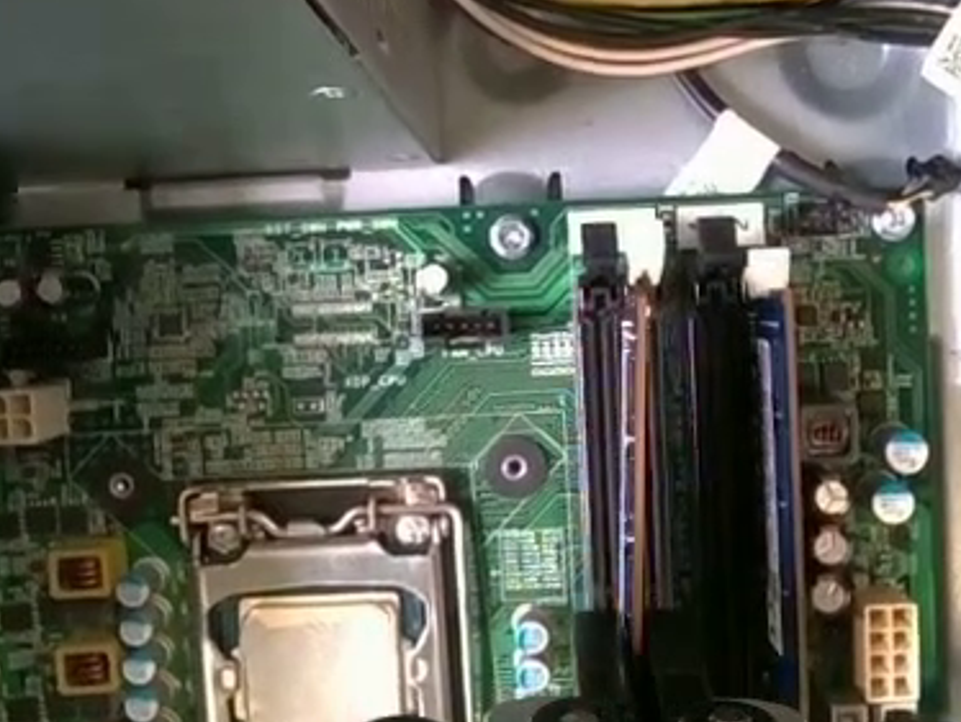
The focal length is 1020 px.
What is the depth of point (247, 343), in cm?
19.2
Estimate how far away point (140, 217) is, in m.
0.19
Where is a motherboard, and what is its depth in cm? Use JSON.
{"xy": [116, 512], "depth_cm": 19.2}
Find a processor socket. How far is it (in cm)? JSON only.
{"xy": [332, 607], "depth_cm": 19.0}
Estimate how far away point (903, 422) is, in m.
0.19
